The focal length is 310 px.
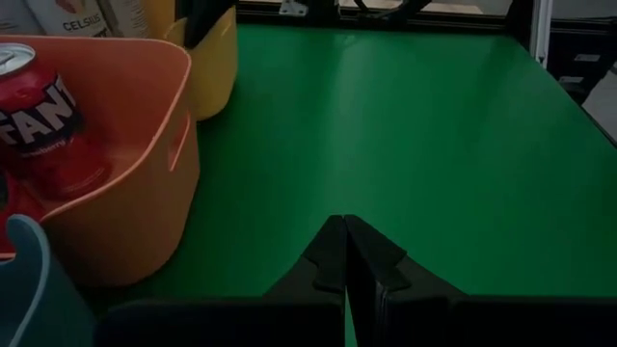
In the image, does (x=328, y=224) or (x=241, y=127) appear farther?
(x=241, y=127)

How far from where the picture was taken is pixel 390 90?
0.450 m

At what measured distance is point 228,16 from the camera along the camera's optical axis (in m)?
0.321

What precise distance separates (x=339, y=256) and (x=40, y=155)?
291 millimetres

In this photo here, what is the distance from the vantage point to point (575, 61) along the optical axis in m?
0.619

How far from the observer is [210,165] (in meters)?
0.336

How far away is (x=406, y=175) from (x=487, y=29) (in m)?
0.448

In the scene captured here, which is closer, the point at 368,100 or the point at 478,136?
the point at 478,136

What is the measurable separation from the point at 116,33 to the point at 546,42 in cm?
65.5

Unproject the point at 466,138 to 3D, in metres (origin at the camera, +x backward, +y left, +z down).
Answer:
(-0.382, -0.191, -0.047)

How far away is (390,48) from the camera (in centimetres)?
54.0

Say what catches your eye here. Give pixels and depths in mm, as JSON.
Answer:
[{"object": "orange bin", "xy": [145, 193], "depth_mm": 193}, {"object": "yellow bin", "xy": [213, 66], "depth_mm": 324}, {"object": "red soda can", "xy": [43, 115], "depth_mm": 239}]

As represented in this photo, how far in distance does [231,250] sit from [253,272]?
29mm

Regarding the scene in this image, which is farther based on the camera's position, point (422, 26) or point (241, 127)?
point (422, 26)

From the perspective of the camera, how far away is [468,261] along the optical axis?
0.269 meters

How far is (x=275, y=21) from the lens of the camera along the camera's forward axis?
1.963ft

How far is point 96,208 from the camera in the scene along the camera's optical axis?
0.556ft

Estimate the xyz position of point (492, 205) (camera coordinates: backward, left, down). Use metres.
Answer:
(-0.311, -0.182, 0.029)
